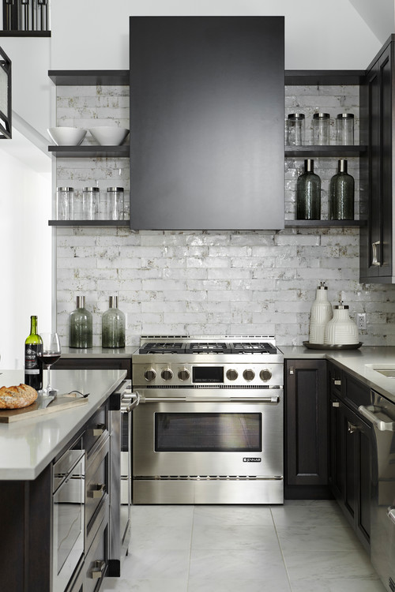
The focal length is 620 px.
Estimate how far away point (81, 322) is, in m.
4.16
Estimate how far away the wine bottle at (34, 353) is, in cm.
224.6
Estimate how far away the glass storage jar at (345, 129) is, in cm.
417.4
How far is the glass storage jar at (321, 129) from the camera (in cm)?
419.1
